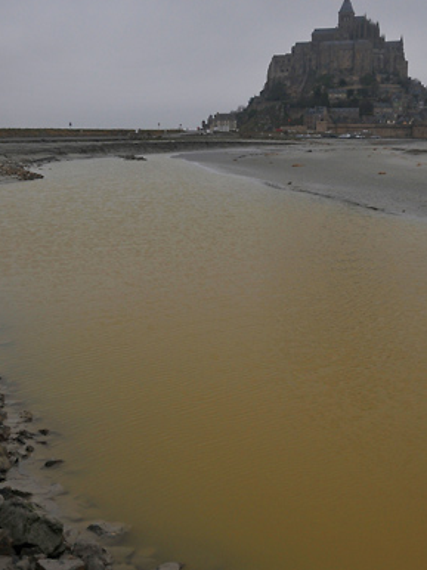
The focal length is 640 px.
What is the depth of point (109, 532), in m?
5.074
